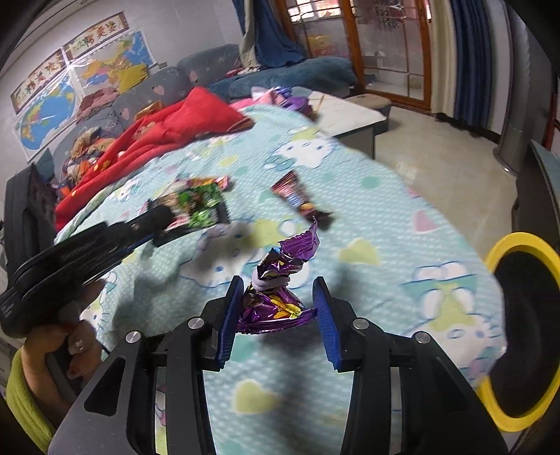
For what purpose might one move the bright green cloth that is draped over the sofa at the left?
The cloth draped over the sofa at the left is bright red, not green.
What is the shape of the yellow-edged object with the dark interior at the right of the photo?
Round or oval
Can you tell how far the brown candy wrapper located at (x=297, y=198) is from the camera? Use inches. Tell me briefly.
Roughly 7.9 inches.
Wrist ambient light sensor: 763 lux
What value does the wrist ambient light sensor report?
The wrist ambient light sensor reports 763 lux.
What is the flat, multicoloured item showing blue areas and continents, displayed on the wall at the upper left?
Map
